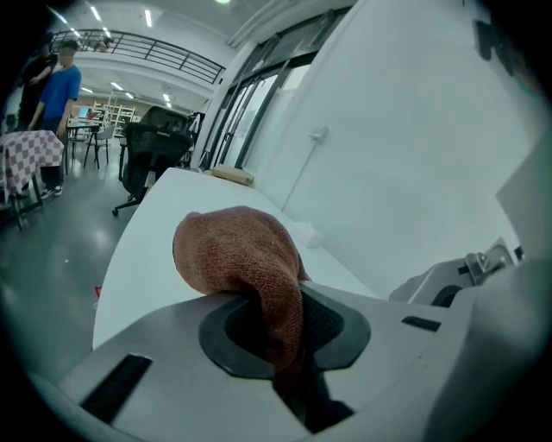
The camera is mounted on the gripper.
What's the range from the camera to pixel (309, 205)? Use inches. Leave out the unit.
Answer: 23.8
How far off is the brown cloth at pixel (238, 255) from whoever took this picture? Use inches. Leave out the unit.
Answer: 3.4
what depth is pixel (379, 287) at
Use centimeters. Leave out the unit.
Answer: 36.2
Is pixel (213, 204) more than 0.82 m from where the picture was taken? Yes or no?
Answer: No.
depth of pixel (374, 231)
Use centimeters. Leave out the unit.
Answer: 40.1
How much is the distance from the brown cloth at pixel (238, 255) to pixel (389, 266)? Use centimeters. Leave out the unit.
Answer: 50.7
